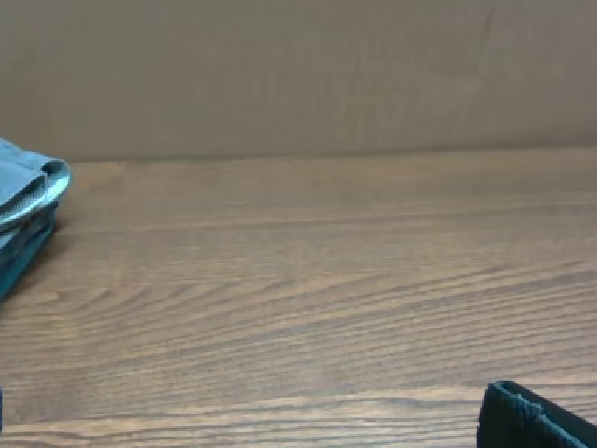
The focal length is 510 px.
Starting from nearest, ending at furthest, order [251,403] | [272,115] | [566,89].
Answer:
1. [251,403]
2. [272,115]
3. [566,89]

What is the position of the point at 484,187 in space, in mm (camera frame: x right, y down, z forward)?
(205, -41, 588)

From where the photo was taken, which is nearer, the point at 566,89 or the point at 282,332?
the point at 282,332

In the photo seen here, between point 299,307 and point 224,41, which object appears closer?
point 299,307

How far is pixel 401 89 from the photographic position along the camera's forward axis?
61.8cm

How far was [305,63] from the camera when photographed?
0.571m

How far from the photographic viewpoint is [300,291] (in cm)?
39.8

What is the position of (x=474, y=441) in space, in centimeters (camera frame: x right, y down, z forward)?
(9.8, 12.1, 29.4)

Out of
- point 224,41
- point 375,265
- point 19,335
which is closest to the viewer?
point 19,335

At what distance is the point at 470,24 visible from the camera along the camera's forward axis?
0.590 meters

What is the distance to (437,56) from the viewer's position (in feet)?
1.978

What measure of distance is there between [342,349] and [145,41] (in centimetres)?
37.9

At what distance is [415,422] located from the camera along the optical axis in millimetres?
301

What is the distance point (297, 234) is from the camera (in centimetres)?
47.3

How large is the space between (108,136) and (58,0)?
0.501 ft

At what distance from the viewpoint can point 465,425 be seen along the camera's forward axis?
30.3cm

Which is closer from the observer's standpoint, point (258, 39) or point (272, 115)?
point (258, 39)

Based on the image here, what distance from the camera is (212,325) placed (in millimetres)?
355

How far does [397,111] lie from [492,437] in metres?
0.572

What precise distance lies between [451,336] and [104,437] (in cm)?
23.8

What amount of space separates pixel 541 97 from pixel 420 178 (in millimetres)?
212

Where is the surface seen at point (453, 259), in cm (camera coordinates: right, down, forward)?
(13.2, 3.0, 45.5)

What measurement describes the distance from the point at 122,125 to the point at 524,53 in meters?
0.484
